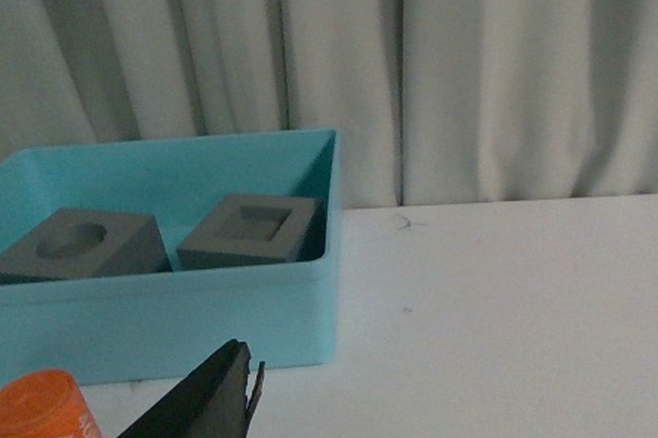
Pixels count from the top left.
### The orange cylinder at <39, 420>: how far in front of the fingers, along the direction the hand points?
13.8 cm

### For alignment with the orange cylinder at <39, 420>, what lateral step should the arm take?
21.1 cm to the left

